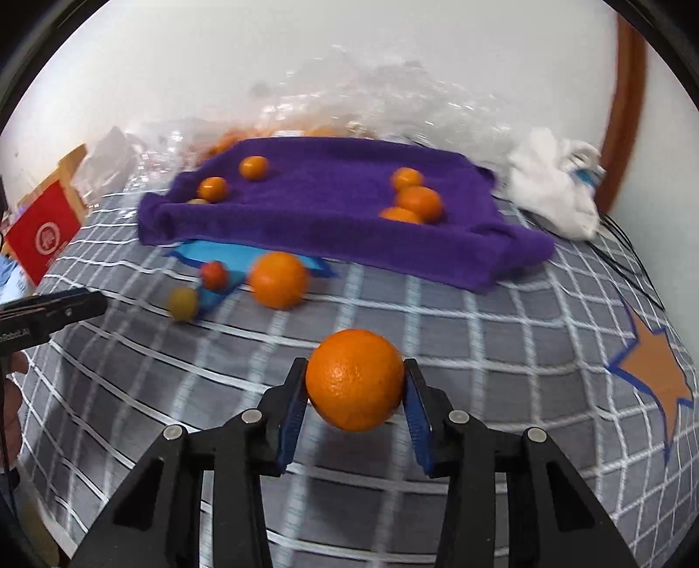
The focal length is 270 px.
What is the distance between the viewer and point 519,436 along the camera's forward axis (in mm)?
67

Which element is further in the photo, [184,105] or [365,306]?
[184,105]

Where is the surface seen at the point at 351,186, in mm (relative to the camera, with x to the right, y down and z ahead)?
(-4, -125, 286)

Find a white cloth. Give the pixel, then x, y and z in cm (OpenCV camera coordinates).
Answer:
[555, 192], at (22.2, -11.6, 22.0)

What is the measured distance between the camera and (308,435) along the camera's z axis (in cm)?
12.0

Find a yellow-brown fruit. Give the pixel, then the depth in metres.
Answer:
(182,303), 0.159 metres

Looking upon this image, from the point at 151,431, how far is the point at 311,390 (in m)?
0.113

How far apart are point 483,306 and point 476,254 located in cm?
3.8

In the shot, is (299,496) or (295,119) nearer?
(299,496)

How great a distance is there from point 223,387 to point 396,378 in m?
0.102

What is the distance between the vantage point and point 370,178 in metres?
0.302

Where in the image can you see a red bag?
(42, 232)

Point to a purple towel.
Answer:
(332, 206)

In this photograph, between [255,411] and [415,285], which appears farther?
[415,285]

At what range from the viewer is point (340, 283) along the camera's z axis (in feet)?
0.637

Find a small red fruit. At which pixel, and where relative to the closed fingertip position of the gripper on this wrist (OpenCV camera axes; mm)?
[213, 274], offset (-105, -54, 49)

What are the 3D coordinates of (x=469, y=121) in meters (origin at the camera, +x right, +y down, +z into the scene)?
(0.188, -0.289, 0.343)

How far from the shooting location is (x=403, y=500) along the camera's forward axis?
9.7 centimetres

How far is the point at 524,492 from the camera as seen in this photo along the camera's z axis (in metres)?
0.047

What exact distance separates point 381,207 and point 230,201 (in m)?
0.169

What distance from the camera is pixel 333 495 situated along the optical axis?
0.099 metres

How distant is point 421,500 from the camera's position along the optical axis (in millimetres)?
96
